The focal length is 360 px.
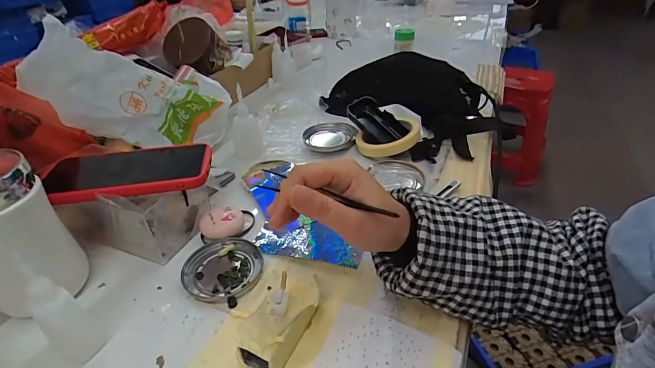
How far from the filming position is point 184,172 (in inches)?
20.47

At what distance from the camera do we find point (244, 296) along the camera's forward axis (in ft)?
1.12

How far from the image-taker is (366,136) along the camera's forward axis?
1.825ft

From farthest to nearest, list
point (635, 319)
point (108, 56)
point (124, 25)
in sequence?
point (124, 25), point (108, 56), point (635, 319)

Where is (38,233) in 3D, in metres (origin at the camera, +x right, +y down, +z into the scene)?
(-0.251, 0.043, 0.309)

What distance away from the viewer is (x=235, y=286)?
1.148 ft

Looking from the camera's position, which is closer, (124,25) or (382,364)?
(382,364)

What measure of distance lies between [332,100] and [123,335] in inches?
21.39

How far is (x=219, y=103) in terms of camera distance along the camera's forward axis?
0.53 metres

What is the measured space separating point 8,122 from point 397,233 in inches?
15.75

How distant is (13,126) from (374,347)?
417 millimetres

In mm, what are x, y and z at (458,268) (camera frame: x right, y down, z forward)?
(107, 69, 291)

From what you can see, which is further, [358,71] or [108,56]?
[358,71]

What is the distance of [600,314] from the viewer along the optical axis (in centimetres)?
31.4

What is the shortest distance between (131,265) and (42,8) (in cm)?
262.2

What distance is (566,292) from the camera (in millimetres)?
308

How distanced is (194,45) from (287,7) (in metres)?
0.78

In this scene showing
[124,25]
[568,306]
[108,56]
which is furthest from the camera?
[124,25]

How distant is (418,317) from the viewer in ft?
1.04

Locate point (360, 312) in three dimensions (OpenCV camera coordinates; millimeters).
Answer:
(30, 117, 325)

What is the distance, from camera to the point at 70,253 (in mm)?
338

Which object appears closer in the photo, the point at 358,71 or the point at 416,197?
the point at 416,197

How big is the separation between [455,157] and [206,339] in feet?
1.33
